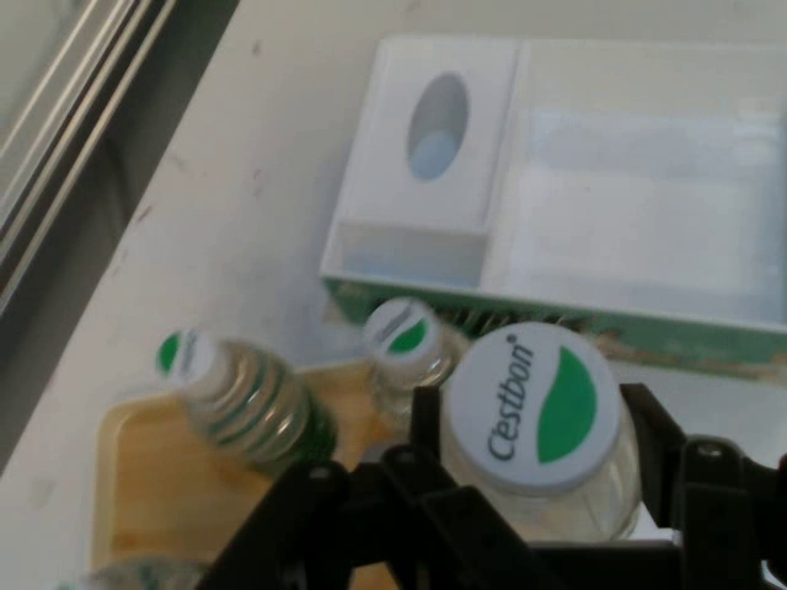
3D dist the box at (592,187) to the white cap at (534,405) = 41.9 cm
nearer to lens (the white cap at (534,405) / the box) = The white cap
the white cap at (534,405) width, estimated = 3.7 cm
